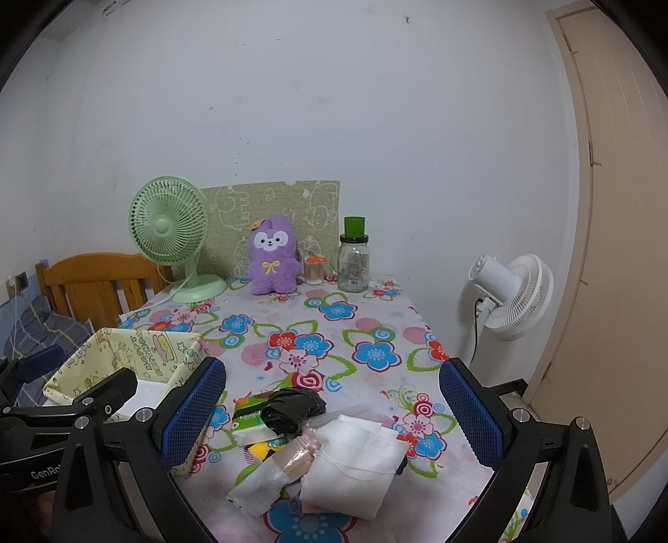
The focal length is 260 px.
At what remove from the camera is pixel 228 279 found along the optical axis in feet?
2.48

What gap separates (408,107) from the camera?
0.61m

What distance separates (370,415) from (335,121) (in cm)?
71.8

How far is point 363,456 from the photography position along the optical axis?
17.9 cm

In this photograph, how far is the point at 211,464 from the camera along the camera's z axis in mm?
211

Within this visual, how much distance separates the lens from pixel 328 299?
625mm

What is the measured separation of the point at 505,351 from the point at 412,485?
1.07m

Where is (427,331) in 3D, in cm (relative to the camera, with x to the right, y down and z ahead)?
(18.9, 8.8, 48.1)

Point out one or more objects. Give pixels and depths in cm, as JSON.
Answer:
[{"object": "tabletop", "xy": [376, 318], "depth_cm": 53.4}]

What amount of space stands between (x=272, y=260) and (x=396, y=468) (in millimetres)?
551

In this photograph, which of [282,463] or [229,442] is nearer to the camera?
[282,463]

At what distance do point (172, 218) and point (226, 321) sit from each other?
26.7 cm

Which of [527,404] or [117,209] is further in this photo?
[527,404]

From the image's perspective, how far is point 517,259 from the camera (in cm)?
68.3

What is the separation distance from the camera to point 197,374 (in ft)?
0.30

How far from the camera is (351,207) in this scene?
72.5 centimetres

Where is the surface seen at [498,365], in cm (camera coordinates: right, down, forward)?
(80.2, 38.1, 100.7)
